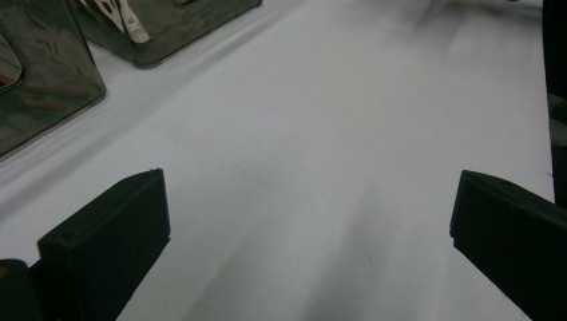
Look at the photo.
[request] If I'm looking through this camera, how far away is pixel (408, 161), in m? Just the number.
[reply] 0.177
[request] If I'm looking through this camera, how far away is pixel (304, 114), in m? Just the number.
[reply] 0.192
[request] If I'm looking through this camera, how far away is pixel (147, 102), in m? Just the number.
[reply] 0.182
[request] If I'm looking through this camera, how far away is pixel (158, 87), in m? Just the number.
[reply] 0.191
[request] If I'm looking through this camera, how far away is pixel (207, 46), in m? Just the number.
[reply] 0.227
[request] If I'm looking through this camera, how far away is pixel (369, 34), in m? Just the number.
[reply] 0.270
